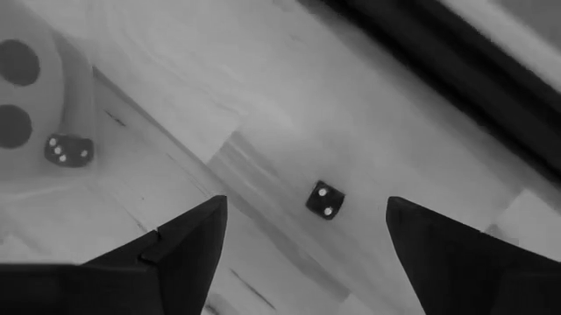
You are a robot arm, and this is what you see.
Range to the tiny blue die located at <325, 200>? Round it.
around 5 in

